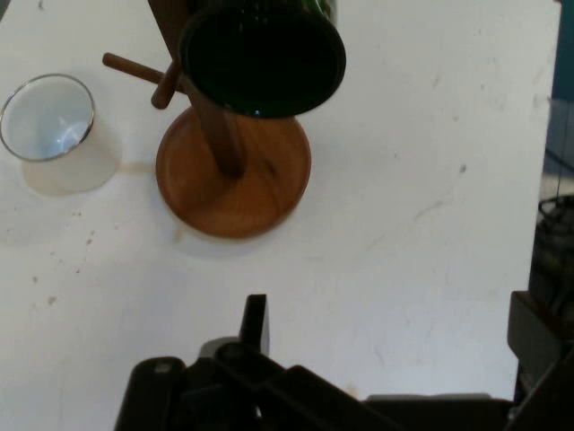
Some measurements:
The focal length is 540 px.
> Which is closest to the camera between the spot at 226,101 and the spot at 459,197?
Going with the spot at 226,101.
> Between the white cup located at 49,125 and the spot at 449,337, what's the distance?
My estimate is 0.42 metres.
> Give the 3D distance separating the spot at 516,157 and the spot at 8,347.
Looks like 0.50 metres.
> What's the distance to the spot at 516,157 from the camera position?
Its depth is about 0.51 metres.
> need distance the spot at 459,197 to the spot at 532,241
Estimated: 0.07 metres.
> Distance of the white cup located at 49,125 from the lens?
Its depth is about 0.53 metres.
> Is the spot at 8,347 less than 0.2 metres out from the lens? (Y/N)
N
